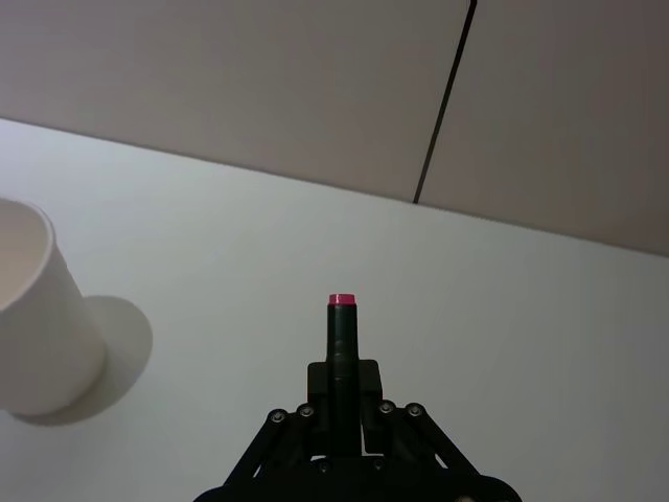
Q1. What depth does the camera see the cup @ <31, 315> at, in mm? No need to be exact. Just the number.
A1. 191

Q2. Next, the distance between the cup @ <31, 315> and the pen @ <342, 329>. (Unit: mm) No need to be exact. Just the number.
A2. 148

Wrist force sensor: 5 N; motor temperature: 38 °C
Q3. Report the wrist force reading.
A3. 5 N

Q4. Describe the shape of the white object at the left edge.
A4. Round and tapered, like a cup

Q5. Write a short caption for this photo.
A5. Robot gripper holding a dark, pink-tipped stick near a white cup

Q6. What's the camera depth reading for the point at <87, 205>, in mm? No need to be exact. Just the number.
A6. 361

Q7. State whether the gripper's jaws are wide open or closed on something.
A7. Closed on something

